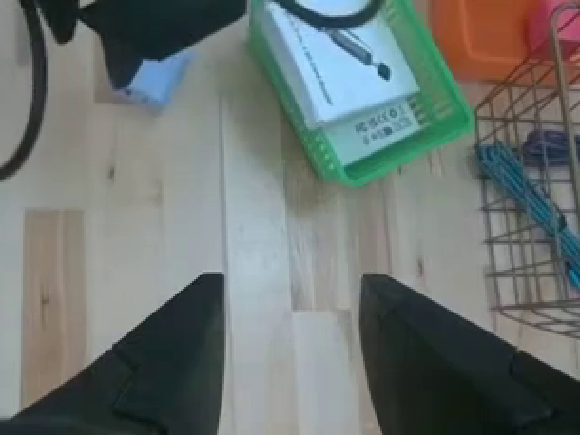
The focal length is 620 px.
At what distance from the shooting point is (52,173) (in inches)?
15.61

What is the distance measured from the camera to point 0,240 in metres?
0.379

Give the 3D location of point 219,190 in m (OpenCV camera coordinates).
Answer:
(-0.050, -0.019, 0.431)

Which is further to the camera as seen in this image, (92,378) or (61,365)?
(61,365)

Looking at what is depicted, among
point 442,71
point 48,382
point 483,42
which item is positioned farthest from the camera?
point 483,42

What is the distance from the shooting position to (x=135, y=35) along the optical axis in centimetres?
25.3

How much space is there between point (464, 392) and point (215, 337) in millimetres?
33

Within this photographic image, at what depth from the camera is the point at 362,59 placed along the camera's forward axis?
413 mm

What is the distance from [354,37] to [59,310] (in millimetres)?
263

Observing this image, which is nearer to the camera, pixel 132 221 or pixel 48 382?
pixel 48 382

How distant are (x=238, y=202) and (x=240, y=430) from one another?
152 mm

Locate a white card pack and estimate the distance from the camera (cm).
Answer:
[339, 57], 40.3 cm

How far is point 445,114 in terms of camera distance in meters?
0.443

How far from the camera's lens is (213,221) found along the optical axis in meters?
0.425

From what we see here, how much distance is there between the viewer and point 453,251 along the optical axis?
0.480 m

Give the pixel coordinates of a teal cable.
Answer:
[556,232]

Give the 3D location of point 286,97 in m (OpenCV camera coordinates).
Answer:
(-0.004, -0.084, 0.430)

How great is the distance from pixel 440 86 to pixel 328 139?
3.77 inches

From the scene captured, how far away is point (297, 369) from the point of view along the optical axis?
424 millimetres
